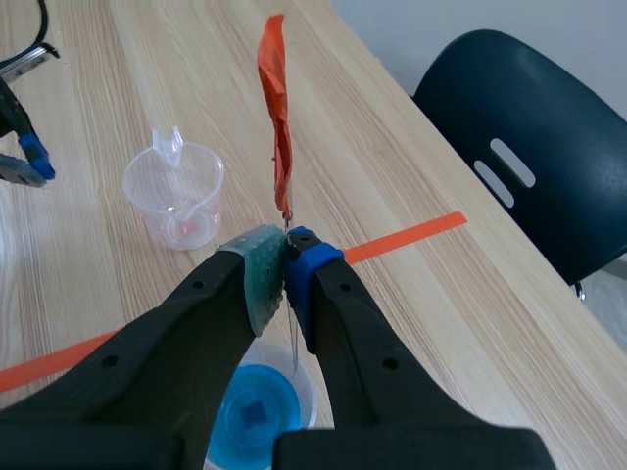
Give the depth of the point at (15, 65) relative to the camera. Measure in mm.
290
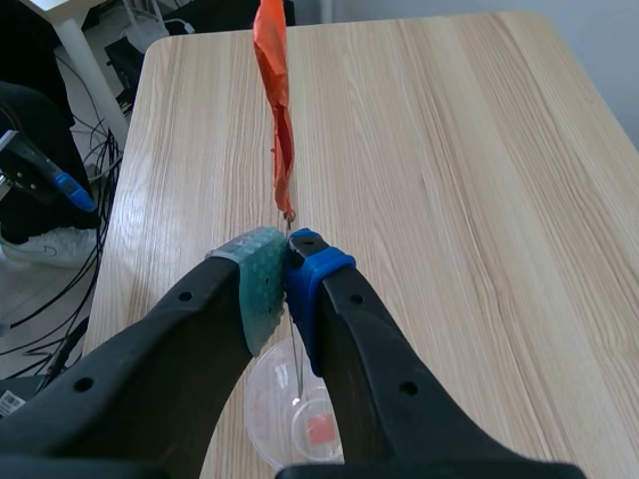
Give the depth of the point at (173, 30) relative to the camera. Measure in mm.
1153
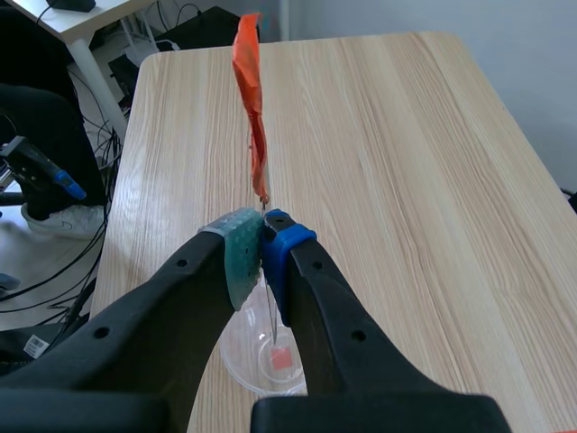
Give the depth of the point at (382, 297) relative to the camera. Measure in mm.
397
